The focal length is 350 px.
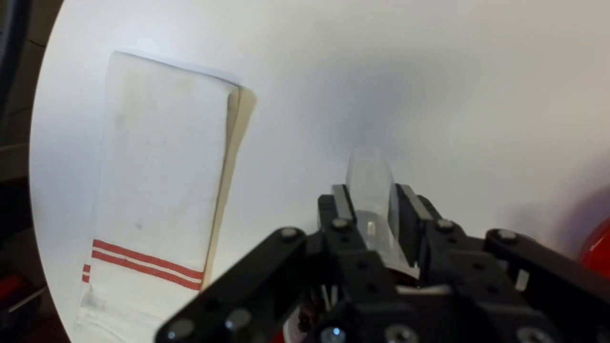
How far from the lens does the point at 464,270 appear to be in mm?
96

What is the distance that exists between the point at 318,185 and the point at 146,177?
0.193 m

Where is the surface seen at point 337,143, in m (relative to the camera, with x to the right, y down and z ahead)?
(0.033, -0.030, 0.360)

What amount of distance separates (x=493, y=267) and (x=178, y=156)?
1.128ft

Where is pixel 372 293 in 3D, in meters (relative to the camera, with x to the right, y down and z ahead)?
(0.017, 0.030, 0.087)

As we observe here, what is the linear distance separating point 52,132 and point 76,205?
8.9 cm

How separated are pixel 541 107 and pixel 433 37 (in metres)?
0.120

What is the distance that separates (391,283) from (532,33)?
0.330 m

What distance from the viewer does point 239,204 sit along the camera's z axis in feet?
1.277

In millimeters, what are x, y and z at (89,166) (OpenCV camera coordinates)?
(-251, -7, 408)

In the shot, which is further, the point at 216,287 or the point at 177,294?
the point at 177,294

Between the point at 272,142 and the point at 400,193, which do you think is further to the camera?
the point at 272,142

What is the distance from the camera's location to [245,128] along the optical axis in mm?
370

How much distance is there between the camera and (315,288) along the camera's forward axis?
0.122 m

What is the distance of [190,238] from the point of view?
15.80 inches

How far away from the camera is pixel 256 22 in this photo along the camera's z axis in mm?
348

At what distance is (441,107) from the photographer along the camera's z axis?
340mm

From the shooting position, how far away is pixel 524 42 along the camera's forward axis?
32.0 centimetres

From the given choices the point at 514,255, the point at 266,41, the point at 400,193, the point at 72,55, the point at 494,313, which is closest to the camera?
the point at 494,313

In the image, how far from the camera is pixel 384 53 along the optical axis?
33.7 cm

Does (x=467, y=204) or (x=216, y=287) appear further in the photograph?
(x=467, y=204)

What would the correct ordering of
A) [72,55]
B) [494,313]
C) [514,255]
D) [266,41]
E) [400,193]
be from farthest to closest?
[72,55] → [266,41] → [400,193] → [514,255] → [494,313]

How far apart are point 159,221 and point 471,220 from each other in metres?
0.340
